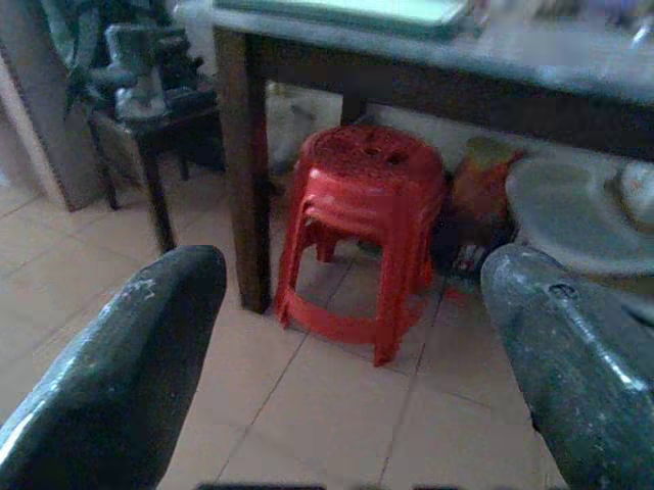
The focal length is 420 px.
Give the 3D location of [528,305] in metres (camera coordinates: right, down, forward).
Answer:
(0.038, 0.012, 0.081)

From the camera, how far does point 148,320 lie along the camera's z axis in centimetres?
6.6

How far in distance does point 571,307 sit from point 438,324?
105.3 centimetres

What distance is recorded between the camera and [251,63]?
66.1cm

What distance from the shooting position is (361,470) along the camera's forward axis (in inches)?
31.62

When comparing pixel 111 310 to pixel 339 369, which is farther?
pixel 339 369

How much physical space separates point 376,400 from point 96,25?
1080mm

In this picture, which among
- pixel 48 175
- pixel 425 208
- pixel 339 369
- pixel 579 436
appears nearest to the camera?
pixel 579 436

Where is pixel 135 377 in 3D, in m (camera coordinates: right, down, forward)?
(-0.029, 0.020, 0.060)

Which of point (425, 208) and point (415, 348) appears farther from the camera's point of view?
point (415, 348)

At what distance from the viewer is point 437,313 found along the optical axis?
3.625 feet

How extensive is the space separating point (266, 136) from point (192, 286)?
757mm

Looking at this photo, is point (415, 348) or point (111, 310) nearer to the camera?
point (111, 310)

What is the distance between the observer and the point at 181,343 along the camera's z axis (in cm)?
7.5

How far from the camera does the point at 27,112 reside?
43.80 inches

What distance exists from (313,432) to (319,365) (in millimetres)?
153

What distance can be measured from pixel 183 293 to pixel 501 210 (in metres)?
1.093

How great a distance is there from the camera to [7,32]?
1019mm

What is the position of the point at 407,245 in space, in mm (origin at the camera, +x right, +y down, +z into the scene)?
(144, 6, 796)

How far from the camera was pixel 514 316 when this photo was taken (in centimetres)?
8.5

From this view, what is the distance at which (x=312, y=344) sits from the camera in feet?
3.288

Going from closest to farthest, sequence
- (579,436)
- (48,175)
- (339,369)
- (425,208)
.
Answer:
1. (579,436)
2. (425,208)
3. (339,369)
4. (48,175)

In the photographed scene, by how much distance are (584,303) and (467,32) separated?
0.604m
